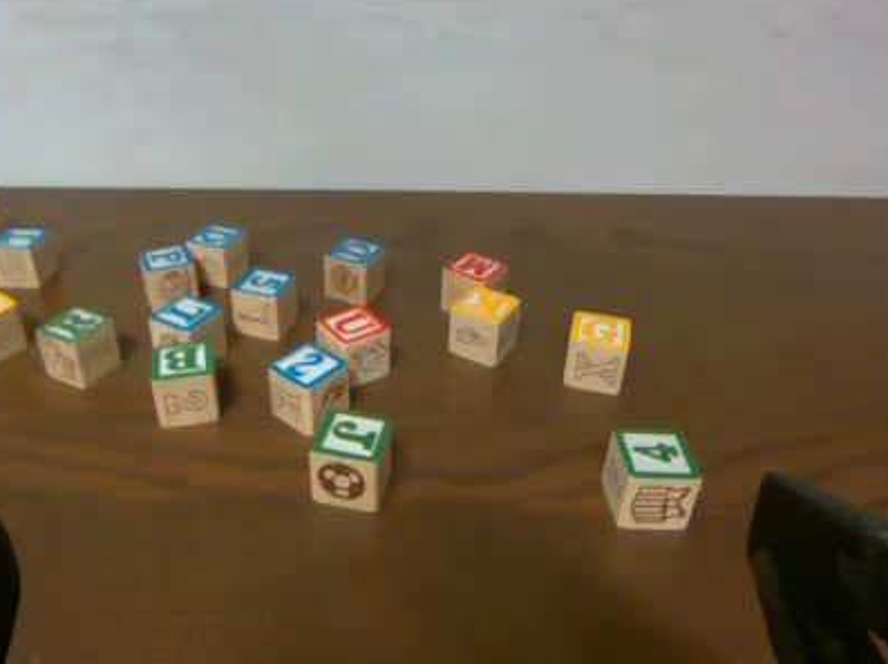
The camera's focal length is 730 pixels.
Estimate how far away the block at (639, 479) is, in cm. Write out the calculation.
Actual size ≈ 4.1 cm
Edges: (602, 479), (701, 479)
Apparent size = 701 − 602 = 99 px
Depth = focal length × actual size ÷ apparent size = 730 × 4.1 ÷ 99 = 30.2 cm
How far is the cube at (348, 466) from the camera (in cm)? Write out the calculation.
Actual size ≈ 4.2 cm
Edges: (342, 507), (358, 412)
Apparent size = √((358 − 342)² + (507 − 412)²) = 96 px
Depth = focal length × actual size ÷ apparent size = 730 × 4.2 ÷ 96 = 31.9 cm
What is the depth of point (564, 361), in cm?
41.5
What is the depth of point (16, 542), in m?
0.31
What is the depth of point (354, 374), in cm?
39.0
